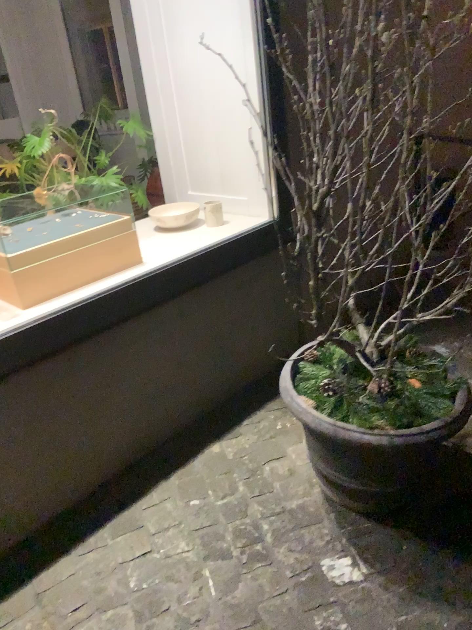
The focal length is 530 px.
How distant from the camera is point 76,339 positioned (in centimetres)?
163

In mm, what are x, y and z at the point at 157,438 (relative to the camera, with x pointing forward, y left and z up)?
(1971, 291, -486)

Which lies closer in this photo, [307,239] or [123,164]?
[307,239]

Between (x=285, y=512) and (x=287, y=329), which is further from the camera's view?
(x=287, y=329)

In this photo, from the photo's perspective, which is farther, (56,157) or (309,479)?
(56,157)

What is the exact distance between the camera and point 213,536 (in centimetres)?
161

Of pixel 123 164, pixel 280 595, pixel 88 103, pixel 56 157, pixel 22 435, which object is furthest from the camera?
pixel 123 164

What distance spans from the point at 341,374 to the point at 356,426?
0.21m

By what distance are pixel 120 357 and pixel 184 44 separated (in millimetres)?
1463

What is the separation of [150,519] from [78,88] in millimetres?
1680

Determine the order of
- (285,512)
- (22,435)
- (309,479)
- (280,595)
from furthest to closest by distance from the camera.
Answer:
(309,479), (285,512), (22,435), (280,595)

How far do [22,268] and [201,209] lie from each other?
98 cm

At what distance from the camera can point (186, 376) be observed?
6.62 feet

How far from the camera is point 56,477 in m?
1.68

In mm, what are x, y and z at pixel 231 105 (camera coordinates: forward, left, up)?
(2293, 17, 881)

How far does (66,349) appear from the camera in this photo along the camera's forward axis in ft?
5.29

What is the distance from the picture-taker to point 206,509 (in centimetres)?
171

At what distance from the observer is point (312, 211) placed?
5.49 feet

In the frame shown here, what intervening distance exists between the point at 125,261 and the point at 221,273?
0.36 meters

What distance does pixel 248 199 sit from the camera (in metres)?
2.42

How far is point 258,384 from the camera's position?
234 centimetres

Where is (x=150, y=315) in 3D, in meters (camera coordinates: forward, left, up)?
(1.82, 0.29, -0.02)

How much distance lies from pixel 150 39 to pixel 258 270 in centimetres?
125
